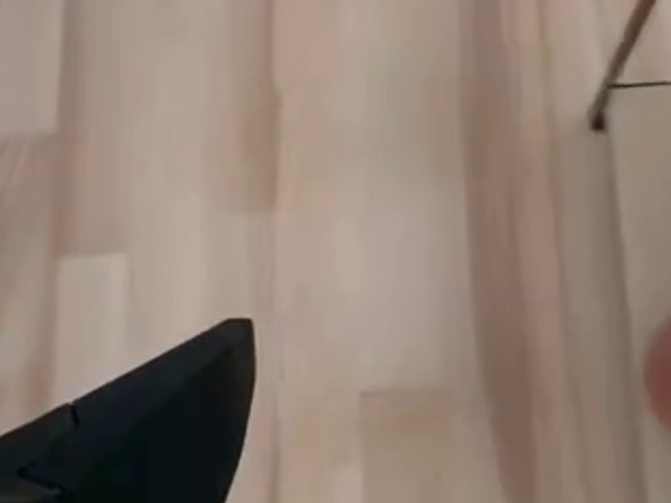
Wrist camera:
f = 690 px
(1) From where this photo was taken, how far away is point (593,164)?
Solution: 14.7 in
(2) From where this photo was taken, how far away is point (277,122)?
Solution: 16.4 in
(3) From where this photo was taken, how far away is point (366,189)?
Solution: 15.7 in
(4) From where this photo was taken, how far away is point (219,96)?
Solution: 16.8 in
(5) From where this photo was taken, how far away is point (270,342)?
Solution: 15.6 in
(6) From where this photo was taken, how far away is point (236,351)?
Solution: 3.9 in
